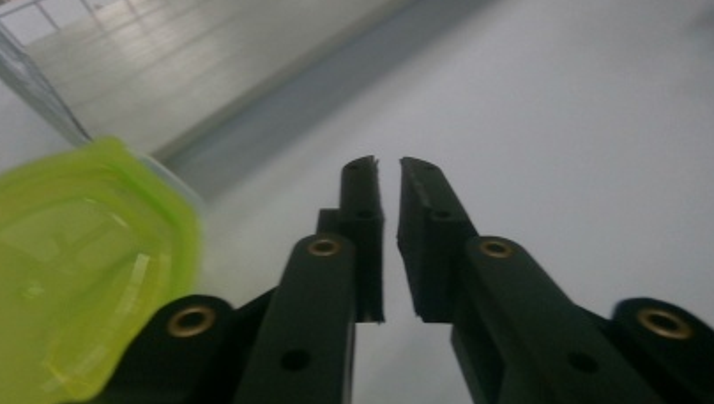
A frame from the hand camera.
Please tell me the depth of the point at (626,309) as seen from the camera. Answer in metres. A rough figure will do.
It's roughly 0.06 metres from the lens.
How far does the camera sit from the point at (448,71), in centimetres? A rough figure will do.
24 centimetres, roughly.
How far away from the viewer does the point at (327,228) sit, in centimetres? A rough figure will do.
9 centimetres from the camera.
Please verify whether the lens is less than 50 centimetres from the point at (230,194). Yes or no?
Yes
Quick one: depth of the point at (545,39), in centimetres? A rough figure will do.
Around 25 centimetres.
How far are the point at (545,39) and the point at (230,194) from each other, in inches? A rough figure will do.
I get 9 inches.
